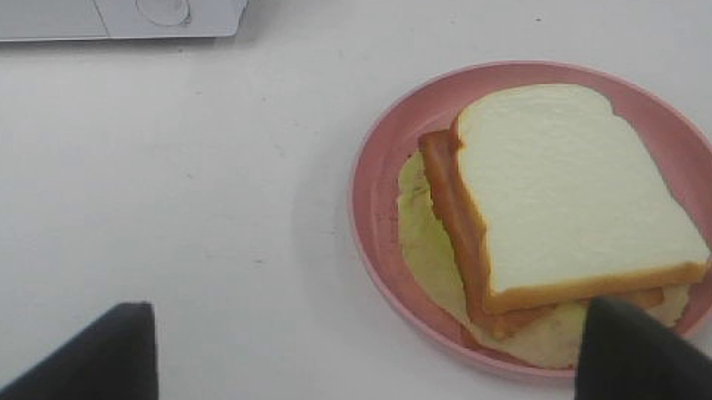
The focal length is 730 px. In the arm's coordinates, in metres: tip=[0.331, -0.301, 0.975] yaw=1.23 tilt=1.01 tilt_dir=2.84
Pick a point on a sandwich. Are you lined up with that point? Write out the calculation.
Sandwich: pixel (559, 207)
Spot straight below the gripper: below the image
Gap right in the image ≈ 0.088 m
Gap up in the image ≈ 0.153 m
Image right, in the arm's axes = (cos(yaw), sin(yaw)) = (cos(1.23), sin(1.23)) = (0.334, 0.942)
Image up, in the arm's axes = (-sin(yaw), cos(yaw)) = (-0.942, 0.334)
Move = gap right * image right + gap up * image up = 0.088 * (0.334, 0.942) + 0.153 * (-0.942, 0.334) = (-0.115, 0.134) m
Goal = tip + move = (0.331, -0.301) + (-0.115, 0.134) = (0.216, -0.167) m
Distance to move = sqrt((-0.115)^2 + 0.134^2) = 0.177 m
Lined up (within 0.02 m)? 0.177 >= 0.02, so no
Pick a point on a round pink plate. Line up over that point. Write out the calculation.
Round pink plate: pixel (382, 152)
Spot straight below the gripper: below the image
Gap right in the image ≈ 0.002 m
Gap up in the image ≈ 0.219 m
Image right, in the arm's axes = (cos(yaw), sin(yaw)) = (cos(1.23), sin(1.23)) = (0.334, 0.942)
Image up, in the arm's axes = (-sin(yaw), cos(yaw)) = (-0.942, 0.334)
Move = gap right * image right + gap up * image up = 0.002 * (0.334, 0.942) + 0.219 * (-0.942, 0.334) = (-0.206, 0.075) m
Goal = tip + move = (0.331, -0.301) + (-0.206, 0.075) = (0.125, -0.226) m
Distance to move = sqrt((-0.206)^2 + 0.075^2) = 0.219 m
Already lined up (within 0.02 m)? 0.219 >= 0.02, so no
